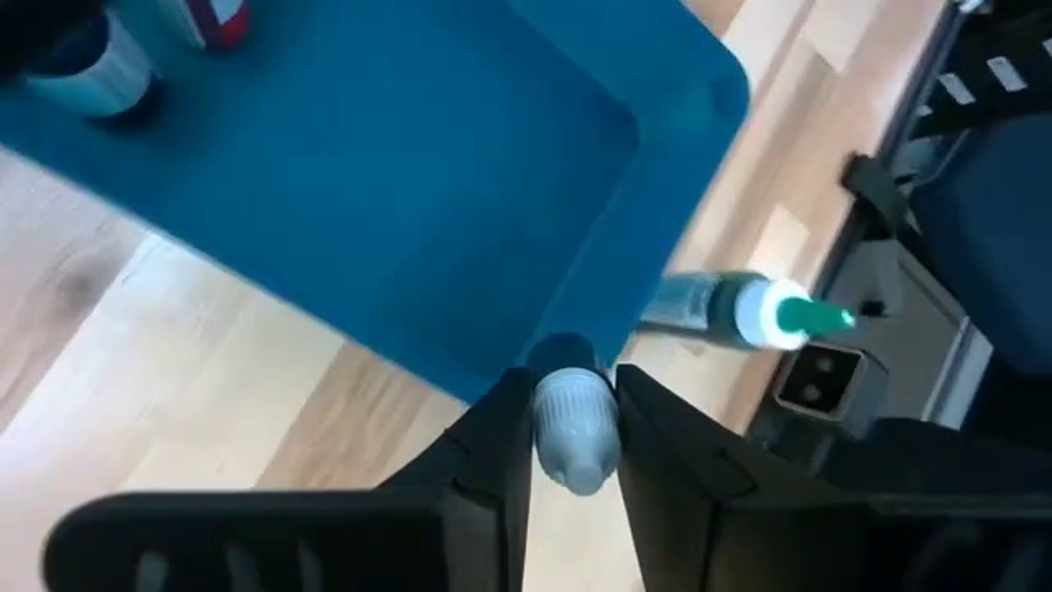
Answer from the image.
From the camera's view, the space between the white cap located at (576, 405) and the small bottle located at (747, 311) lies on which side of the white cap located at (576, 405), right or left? Right.
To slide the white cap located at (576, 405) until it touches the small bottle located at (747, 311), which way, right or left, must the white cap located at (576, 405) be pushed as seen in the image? Right.
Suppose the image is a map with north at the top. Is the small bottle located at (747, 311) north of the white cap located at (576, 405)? Yes.
